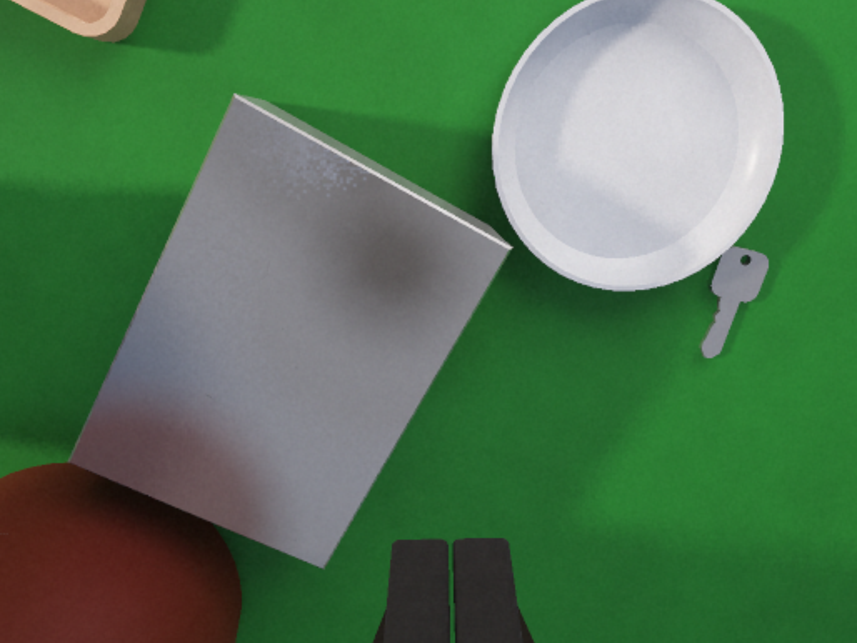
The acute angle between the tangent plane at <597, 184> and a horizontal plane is 0°.
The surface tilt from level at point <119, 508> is 86°.
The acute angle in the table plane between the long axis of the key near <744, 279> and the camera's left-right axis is 76°.
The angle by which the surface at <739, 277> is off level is 0°.
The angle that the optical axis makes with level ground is 74°.
